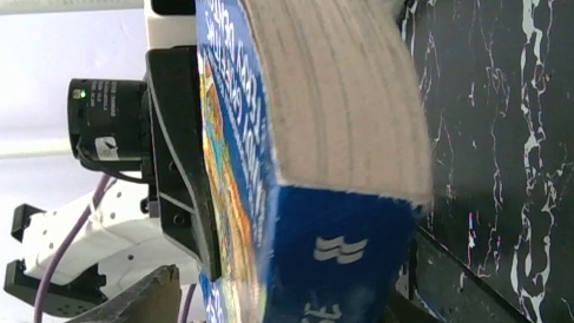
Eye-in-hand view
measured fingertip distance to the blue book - 7 cm
